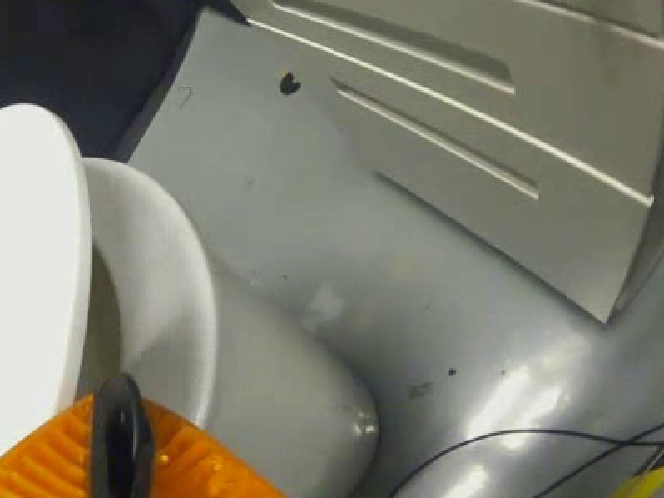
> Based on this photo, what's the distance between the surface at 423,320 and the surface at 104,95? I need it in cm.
81.1 cm
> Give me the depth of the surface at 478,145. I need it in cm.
37.8 cm
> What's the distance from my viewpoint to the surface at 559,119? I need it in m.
0.260 m
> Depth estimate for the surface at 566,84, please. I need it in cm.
22.6 cm
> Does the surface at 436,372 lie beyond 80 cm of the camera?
no
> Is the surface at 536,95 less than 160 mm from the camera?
no
